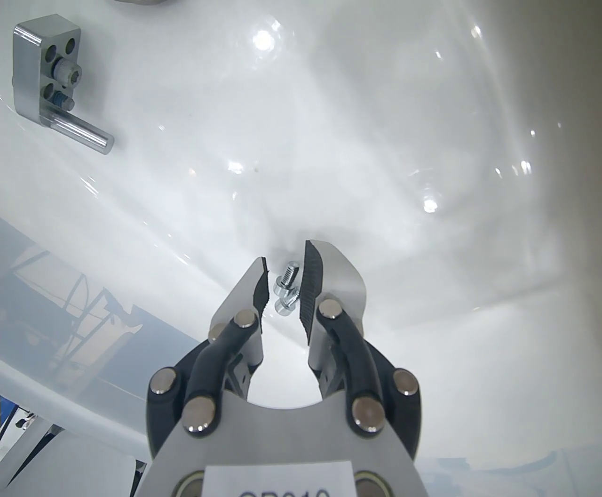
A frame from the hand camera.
Give me the depth of the surface at x=171, y=375. Measure in centimeters. Answer: Measured from the camera, the surface at x=171, y=375 is 7.0 cm away.
Quick one: depth of the surface at x=348, y=132? Measure in centimeters. Answer: The scene depth at the surface at x=348, y=132 is 9.5 cm.
What's the depth of the surface at x=480, y=201 in this frame? Measure in centimeters. Answer: The surface at x=480, y=201 appears at a camera distance of 10.1 cm.
What depth does the camera see the surface at x=325, y=91 at? Measure in centimeters. Answer: The range from the camera to the surface at x=325, y=91 is 8.7 cm.
I want the depth gap: how far behind the surface at x=260, y=68 is the surface at x=446, y=386? Measure in centimeters. Answer: The surface at x=446, y=386 is farther from the camera than the surface at x=260, y=68 by 10.3 cm.
need distance the surface at x=260, y=68 to the surface at x=348, y=132
Measure in centimeters. Answer: The segment joining the surface at x=260, y=68 and the surface at x=348, y=132 has a length of 4.4 cm.
depth of the surface at x=407, y=65
Measure in centimeters. Answer: The scene depth at the surface at x=407, y=65 is 7.8 cm.
